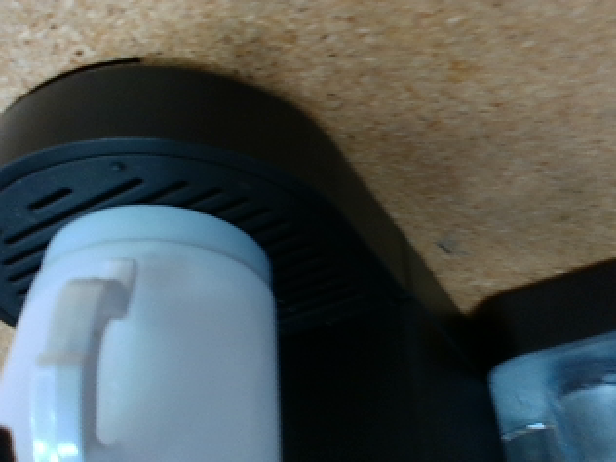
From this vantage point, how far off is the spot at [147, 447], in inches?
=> 4.6 in
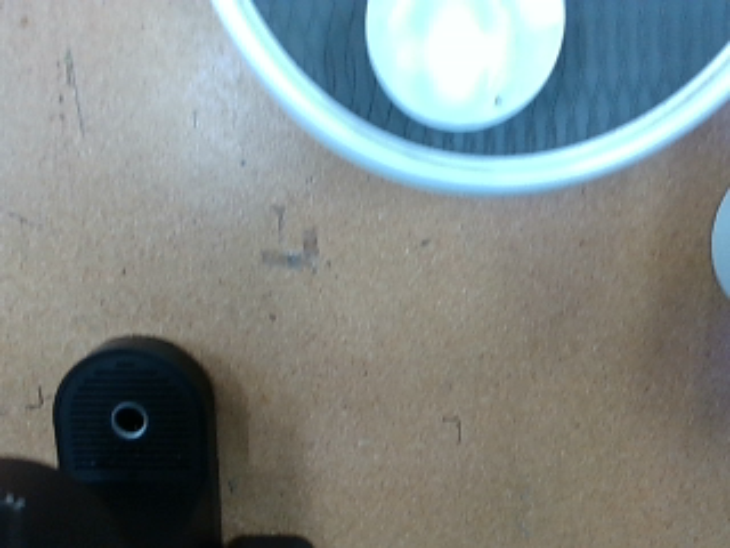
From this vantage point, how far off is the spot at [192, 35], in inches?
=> 20.0 in
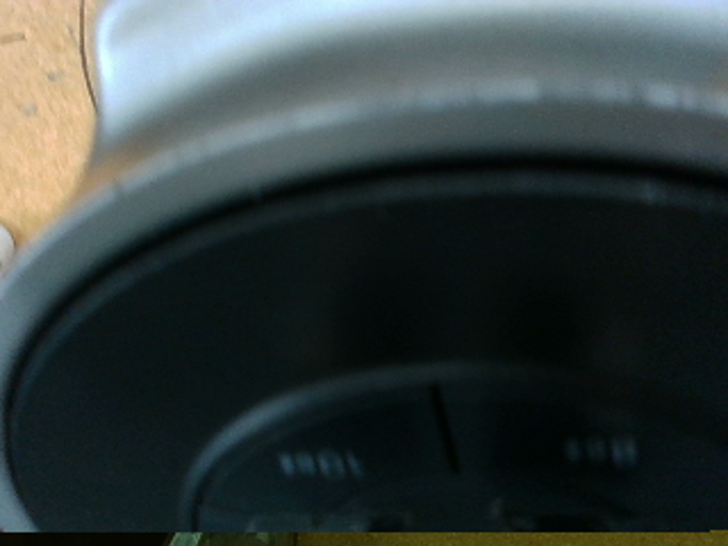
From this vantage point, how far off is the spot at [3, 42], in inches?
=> 14.9 in
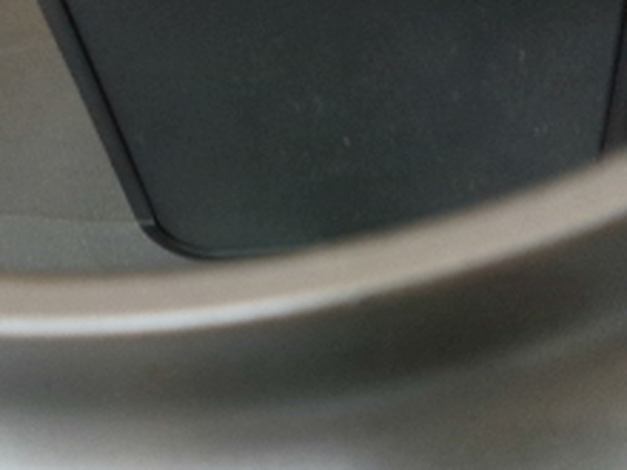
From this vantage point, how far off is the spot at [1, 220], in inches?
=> 15.7 in
